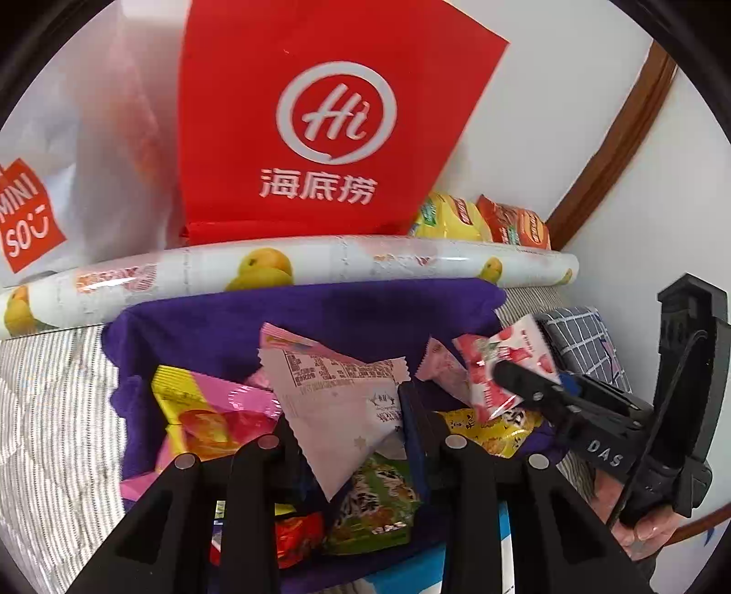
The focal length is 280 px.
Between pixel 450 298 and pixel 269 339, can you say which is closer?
pixel 269 339

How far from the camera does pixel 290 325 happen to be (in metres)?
0.218

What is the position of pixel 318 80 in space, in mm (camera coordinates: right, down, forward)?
(-27, -152, 130)

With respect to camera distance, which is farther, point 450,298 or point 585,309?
point 585,309

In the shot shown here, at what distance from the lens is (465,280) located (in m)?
0.281

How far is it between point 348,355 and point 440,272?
0.399ft

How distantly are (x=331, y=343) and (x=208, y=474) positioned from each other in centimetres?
16.6

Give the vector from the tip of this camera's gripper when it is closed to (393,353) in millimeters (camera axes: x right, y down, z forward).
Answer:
(29, -4, 110)

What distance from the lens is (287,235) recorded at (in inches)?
9.45

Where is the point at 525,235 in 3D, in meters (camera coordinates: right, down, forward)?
(0.289, -0.144, 0.415)

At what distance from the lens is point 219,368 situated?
7.31 inches

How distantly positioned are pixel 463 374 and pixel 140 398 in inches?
9.34

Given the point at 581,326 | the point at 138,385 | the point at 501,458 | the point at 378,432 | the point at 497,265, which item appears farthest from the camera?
the point at 581,326

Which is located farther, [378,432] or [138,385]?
[138,385]

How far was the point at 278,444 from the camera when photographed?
78mm

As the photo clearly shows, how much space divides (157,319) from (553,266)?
507 mm

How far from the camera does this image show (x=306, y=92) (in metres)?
0.136

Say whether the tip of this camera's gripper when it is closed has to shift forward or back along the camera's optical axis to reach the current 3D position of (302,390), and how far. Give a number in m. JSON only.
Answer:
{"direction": "back", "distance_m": 0.044}

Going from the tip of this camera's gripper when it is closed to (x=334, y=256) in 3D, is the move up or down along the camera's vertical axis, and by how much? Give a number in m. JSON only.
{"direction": "up", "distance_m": 0.083}

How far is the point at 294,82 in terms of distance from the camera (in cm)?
12.7

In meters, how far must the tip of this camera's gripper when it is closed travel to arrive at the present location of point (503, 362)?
0.101

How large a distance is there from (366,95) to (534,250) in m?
0.326

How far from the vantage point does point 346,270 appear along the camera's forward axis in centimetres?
22.3

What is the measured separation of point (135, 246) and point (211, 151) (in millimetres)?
107

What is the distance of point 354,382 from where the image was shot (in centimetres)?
10.3

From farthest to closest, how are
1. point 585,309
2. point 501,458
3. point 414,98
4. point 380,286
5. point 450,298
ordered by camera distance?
point 585,309, point 450,298, point 380,286, point 414,98, point 501,458

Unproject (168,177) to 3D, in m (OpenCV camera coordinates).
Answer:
(-0.170, -0.125, 0.183)
